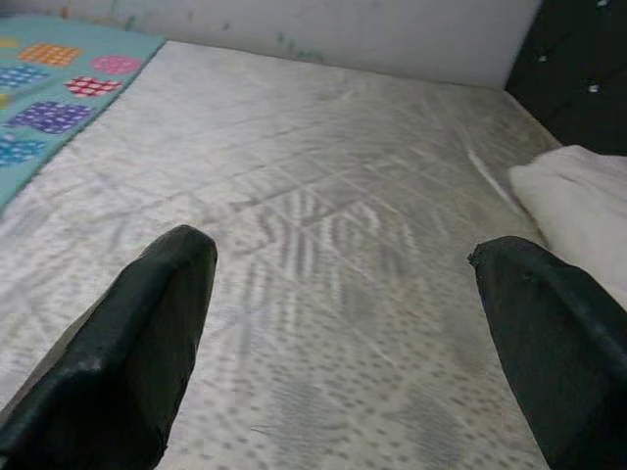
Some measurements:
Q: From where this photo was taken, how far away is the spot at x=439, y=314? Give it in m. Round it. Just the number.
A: 0.60
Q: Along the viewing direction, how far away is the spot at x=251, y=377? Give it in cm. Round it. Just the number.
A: 47
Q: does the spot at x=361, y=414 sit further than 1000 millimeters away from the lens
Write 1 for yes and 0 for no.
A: 0
